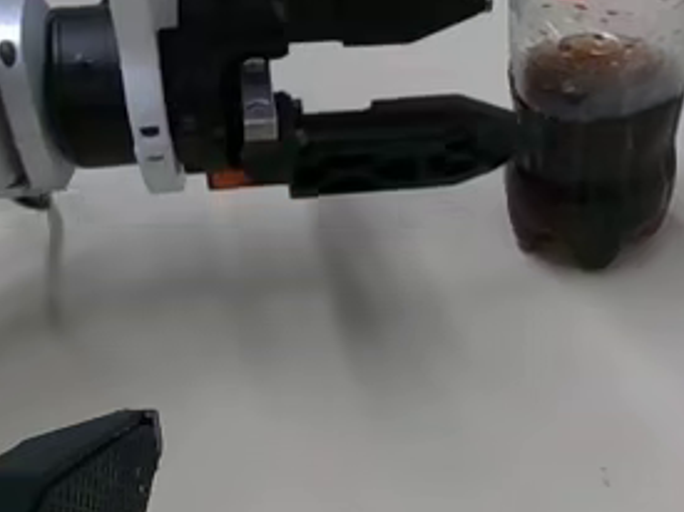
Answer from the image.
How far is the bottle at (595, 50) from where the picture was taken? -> About 30.8 centimetres
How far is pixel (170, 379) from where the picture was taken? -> About 33.3 centimetres
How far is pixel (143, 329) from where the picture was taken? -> About 35.3 centimetres
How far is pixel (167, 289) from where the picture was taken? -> About 36.9 centimetres
